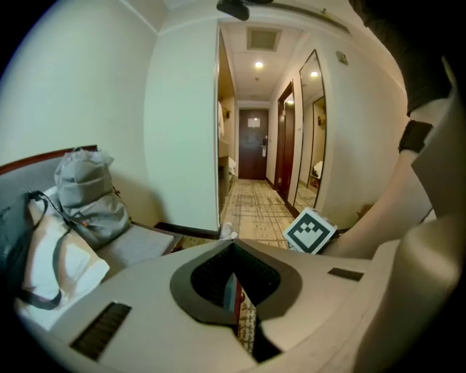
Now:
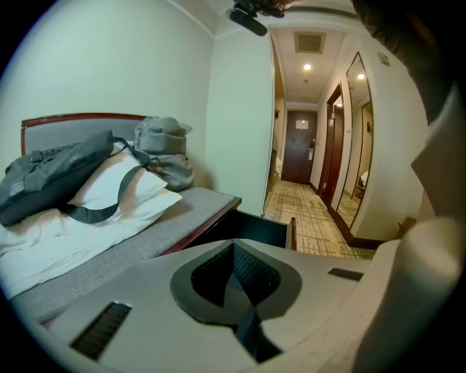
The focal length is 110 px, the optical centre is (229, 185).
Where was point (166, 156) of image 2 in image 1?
[88, 207]
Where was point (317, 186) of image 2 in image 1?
[273, 181]
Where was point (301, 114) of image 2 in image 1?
[252, 112]
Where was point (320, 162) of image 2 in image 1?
[274, 158]
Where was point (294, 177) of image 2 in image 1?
[251, 174]
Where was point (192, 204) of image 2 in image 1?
[127, 260]
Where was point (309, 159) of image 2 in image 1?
[263, 156]
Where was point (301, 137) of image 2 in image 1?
[253, 134]
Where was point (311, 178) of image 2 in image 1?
[266, 173]
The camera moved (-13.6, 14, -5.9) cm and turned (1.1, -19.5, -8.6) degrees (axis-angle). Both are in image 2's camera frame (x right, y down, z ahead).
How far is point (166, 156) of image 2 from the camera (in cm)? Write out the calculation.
Same point in image 1: (88, 207)
Lens distortion: too large to triangulate
Estimated depth ≈ 43.5 cm
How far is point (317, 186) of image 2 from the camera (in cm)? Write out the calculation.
Same point in image 1: (273, 181)
Lens distortion: too large to triangulate
Estimated depth ≈ 200.8 cm
